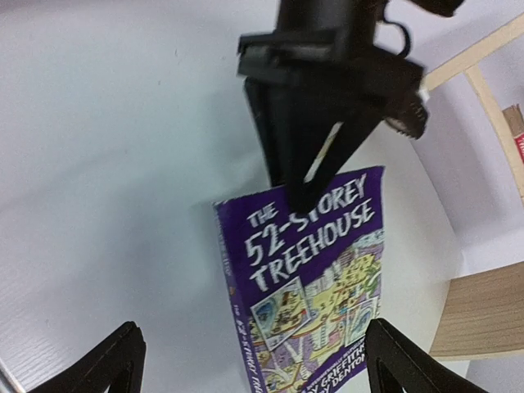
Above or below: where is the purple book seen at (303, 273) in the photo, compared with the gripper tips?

above

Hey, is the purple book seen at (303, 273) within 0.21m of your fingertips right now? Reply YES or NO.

YES

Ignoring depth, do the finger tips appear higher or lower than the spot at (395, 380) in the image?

higher

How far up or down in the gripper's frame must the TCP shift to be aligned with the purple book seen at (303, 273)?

0.035m down

